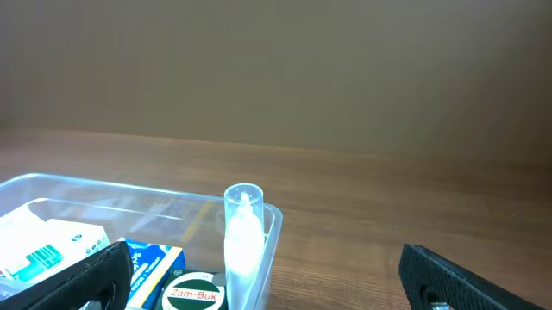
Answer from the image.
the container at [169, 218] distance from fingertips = 10 inches
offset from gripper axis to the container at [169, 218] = left: 5 inches; down: 5 inches
